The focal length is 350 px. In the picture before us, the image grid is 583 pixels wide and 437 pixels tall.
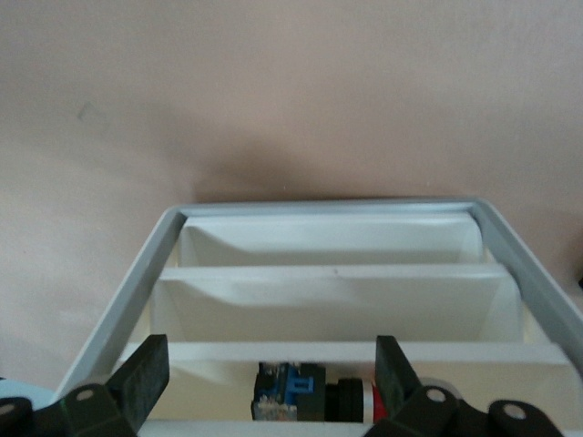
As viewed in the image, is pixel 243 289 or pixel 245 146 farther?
pixel 245 146

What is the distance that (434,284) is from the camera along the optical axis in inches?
9.77

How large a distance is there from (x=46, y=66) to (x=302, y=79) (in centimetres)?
20.1

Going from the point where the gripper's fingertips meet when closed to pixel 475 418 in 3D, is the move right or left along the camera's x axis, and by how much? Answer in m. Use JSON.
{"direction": "right", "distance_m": 0.063}

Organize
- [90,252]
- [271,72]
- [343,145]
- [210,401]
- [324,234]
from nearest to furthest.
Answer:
[210,401] < [271,72] < [343,145] < [324,234] < [90,252]

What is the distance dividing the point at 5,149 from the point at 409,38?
35.7 cm

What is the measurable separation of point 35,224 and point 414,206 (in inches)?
14.97

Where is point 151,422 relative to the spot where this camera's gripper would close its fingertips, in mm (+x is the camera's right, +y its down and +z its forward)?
(-53, 27, -9)

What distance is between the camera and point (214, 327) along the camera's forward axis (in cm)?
28.9

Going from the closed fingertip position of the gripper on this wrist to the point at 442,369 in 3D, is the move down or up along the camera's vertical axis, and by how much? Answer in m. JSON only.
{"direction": "down", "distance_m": 0.019}

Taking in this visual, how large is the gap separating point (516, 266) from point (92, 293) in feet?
1.440

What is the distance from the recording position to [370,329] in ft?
0.925

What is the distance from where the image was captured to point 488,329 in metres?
0.267

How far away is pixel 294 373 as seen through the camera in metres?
0.199

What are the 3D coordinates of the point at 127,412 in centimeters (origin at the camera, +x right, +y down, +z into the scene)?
(-5.5, 6.3, 11.6)

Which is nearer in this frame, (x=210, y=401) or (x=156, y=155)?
(x=210, y=401)

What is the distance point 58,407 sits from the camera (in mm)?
102

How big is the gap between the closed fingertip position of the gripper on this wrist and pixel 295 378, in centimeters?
4.2

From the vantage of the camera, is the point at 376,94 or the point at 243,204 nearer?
the point at 376,94

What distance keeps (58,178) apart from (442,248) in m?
0.361

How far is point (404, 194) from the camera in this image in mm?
312

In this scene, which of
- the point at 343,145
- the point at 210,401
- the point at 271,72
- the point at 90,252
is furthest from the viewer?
the point at 90,252

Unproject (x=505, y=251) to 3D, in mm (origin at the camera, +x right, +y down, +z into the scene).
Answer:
(156, 22, 259)

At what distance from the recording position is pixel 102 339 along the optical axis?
0.204 m

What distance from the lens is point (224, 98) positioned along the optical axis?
277 millimetres

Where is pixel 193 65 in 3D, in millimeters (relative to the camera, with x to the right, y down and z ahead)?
(-76, -119, 264)

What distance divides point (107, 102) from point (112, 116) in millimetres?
11
